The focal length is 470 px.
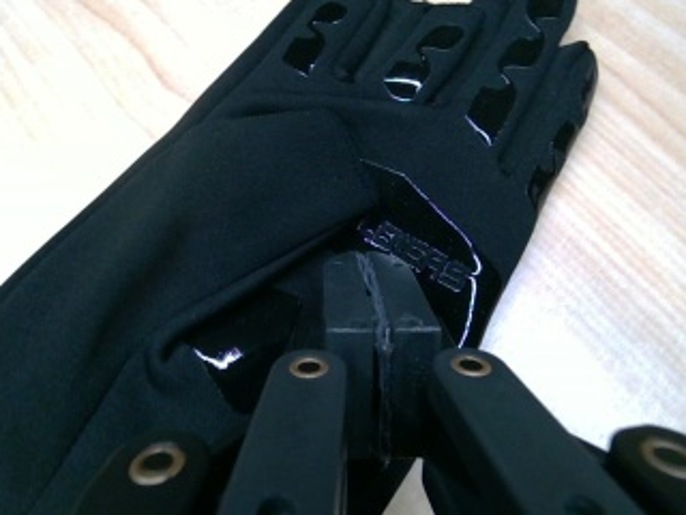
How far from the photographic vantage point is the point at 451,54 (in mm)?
145

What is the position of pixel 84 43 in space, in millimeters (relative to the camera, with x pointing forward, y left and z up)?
(151, 86, 71)

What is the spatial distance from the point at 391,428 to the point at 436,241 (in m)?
0.046

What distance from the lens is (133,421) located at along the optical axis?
3.42 inches

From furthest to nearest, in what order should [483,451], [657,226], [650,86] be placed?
1. [650,86]
2. [657,226]
3. [483,451]

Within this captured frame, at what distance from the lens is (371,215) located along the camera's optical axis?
0.112 meters

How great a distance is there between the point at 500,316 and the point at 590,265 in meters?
0.037

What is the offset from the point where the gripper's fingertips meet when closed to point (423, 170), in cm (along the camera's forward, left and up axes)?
(0.5, -1.6, 2.8)

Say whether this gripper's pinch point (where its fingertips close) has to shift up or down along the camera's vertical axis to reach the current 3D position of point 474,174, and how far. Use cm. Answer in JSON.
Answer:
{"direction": "up", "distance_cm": 2.7}

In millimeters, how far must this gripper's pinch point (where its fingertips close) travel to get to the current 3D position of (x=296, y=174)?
31

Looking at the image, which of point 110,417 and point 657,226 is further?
point 657,226

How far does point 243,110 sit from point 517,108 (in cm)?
7.6

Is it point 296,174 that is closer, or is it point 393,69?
point 296,174

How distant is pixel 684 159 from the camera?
14.3 cm

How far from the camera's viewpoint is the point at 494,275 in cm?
10.2

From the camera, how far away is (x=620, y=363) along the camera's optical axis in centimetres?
11.7

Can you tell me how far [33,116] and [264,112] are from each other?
7.3 centimetres

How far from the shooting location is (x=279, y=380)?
65 mm

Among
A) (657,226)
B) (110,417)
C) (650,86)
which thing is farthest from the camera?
(650,86)

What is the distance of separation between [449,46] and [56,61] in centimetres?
12.7

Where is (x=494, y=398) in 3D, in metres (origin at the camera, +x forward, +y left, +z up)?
(0.063, -0.020, -0.019)

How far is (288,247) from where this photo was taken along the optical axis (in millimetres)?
103

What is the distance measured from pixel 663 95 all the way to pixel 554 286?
0.081 meters

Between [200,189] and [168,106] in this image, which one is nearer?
[200,189]

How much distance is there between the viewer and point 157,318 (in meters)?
0.094

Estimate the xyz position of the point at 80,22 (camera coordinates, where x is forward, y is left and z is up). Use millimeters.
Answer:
(155, 90, 81)

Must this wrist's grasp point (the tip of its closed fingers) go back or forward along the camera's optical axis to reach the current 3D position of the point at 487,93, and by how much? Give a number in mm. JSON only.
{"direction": "forward", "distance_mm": 22}
